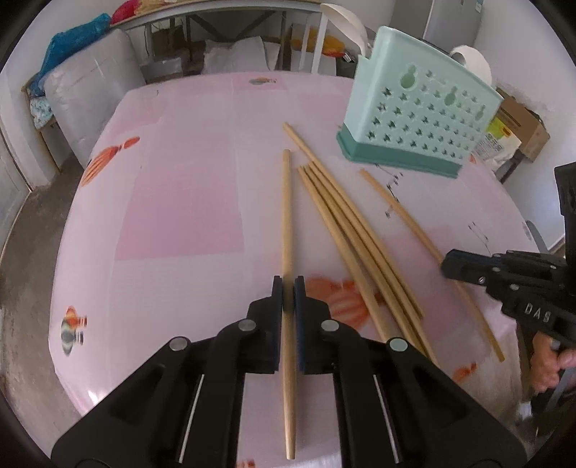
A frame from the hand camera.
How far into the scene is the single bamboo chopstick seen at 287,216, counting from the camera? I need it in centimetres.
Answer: 16.0
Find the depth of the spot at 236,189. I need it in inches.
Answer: 6.7
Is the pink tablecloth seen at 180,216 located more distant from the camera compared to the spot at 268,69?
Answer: No.
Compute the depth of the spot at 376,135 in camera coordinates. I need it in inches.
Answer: 7.6
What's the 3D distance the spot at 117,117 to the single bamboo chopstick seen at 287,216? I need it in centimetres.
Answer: 33.8
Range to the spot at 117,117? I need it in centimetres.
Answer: 24.2
